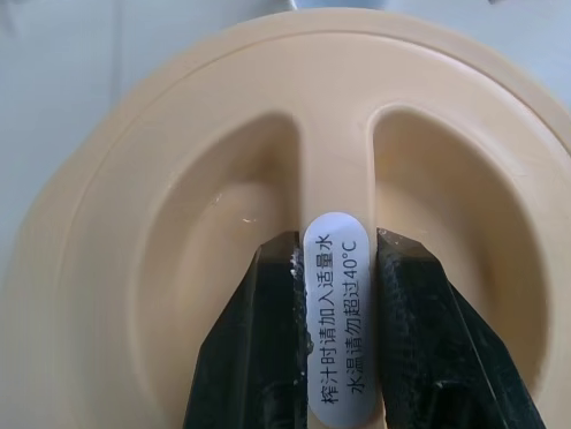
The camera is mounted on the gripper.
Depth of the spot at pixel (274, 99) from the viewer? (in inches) around 4.2 inches
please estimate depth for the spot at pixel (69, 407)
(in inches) around 3.7 inches
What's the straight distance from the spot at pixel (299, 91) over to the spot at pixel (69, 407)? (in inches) around 3.3 inches
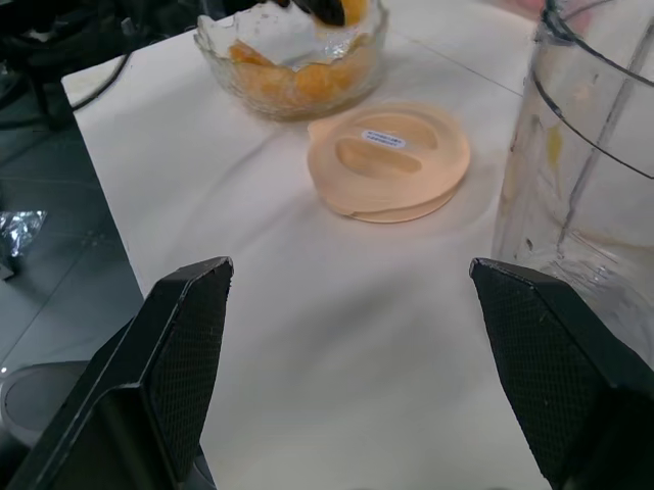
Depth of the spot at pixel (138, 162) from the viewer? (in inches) around 15.3 inches
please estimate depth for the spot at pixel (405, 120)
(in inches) around 13.3 inches
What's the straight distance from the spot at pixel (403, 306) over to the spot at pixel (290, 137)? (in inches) around 8.1 inches
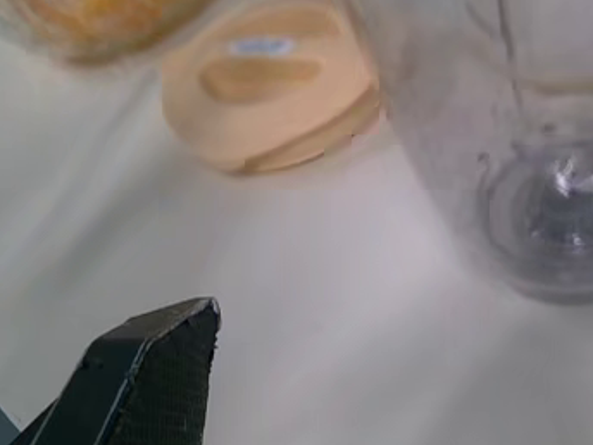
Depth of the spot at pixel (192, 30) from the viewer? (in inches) around 17.7 inches
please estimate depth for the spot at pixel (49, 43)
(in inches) around 17.7 inches
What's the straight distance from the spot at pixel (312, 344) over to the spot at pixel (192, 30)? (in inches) around 10.1 inches
